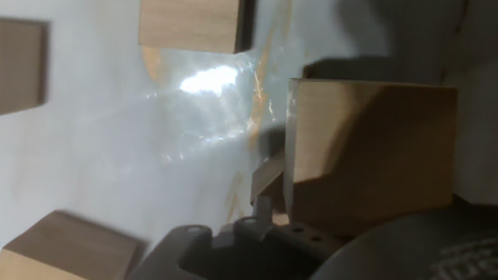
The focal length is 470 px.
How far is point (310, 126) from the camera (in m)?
0.174
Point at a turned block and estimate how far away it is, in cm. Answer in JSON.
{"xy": [67, 250], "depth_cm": 26.6}
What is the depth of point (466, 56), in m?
0.292
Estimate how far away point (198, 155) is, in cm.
29.9
